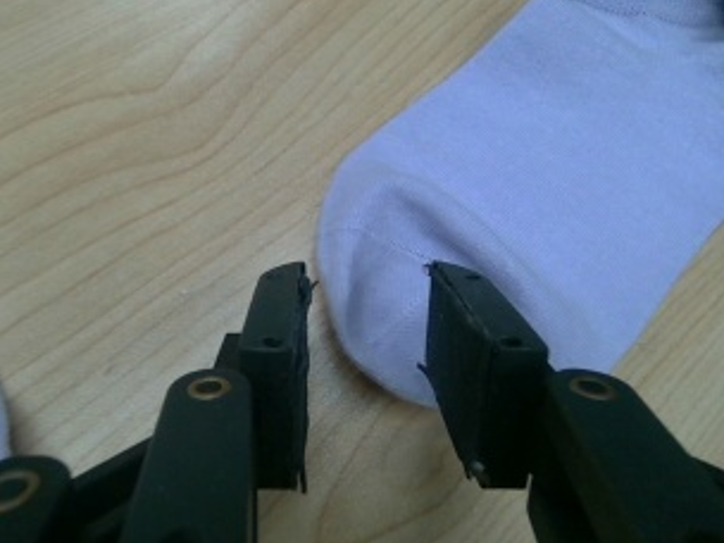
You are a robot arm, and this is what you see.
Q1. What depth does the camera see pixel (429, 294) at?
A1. 9.7 centimeters.

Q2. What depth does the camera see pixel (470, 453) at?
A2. 7.9 centimeters.

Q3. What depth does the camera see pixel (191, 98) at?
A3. 14.3 centimeters.

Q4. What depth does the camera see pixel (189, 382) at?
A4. 6.9 centimeters.

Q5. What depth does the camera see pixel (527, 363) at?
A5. 7.2 centimeters.

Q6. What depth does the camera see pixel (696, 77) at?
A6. 16.5 centimeters.

